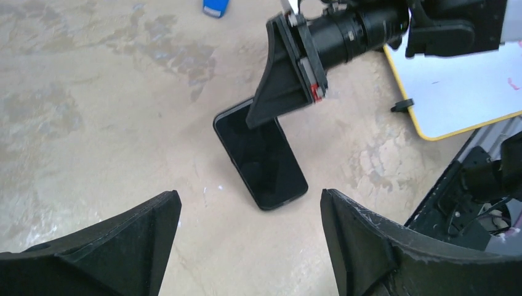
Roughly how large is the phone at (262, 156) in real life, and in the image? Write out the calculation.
True span ≈ 15.2 cm
Edge pixels: (236, 105), (286, 203)
Span in pixels = √((286 − 236)² + (203 − 105)²) = 110 px
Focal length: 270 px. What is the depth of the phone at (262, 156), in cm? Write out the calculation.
Distance from the camera = focal length × true span / span in pixels = 270 × 15.2 / 110 = 37.3 cm
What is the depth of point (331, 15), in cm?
28.0
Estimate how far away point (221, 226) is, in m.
0.351
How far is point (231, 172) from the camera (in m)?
0.382
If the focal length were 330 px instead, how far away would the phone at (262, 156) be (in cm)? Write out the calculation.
Distance from the camera = focal length × true span / span in pixels = 330 × 15.2 / 110 = 45.6 cm
